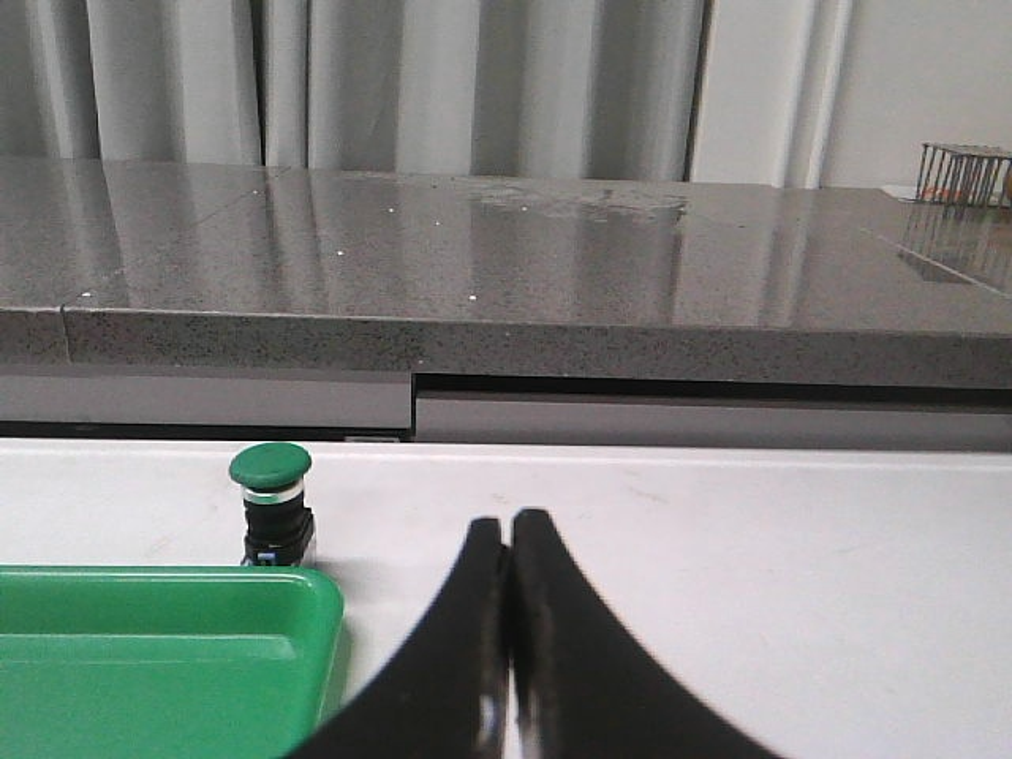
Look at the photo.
If the green cap @ (269, 465) were pushed to the right in the image, would it end up nearer the photo's centre? yes
Placing a thin print of this photo face up on a lightbox and looking down, which side would the green cap @ (269, 465) appear on: right or left? left
